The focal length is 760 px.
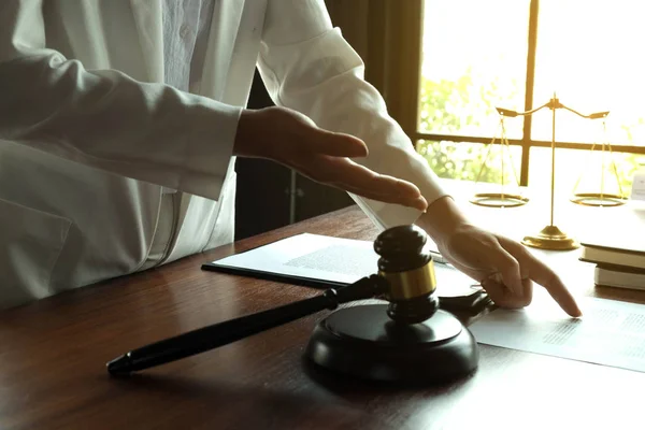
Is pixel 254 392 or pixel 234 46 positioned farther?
pixel 234 46

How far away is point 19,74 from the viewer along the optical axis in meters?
0.87

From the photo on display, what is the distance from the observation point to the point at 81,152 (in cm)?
88

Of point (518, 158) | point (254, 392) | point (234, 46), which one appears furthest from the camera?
point (518, 158)

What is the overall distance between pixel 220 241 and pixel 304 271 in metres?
0.36

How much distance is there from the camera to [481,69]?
3182mm

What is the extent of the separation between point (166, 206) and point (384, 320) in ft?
1.68

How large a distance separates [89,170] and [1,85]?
219 mm

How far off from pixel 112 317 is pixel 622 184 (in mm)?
2521

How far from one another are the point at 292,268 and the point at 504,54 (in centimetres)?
226

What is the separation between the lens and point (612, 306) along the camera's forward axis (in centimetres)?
99

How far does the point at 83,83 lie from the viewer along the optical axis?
2.81 ft

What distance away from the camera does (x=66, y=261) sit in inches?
42.1

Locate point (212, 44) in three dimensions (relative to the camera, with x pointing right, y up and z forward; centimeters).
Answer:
(-18, 27, 122)

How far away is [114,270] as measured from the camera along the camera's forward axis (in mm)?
1099

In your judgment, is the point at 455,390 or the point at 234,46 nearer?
the point at 455,390

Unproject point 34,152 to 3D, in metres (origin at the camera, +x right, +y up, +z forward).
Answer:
(-0.40, 0.09, 1.06)

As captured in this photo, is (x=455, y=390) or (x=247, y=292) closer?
(x=455, y=390)

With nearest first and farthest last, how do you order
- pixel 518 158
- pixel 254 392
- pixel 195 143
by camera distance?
1. pixel 254 392
2. pixel 195 143
3. pixel 518 158

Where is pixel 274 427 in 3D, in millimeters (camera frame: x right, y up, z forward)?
(-38, -169, 606)

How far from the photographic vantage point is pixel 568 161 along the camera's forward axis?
9.92ft

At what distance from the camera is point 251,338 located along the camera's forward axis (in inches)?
32.6

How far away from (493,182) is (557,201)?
1.04 m
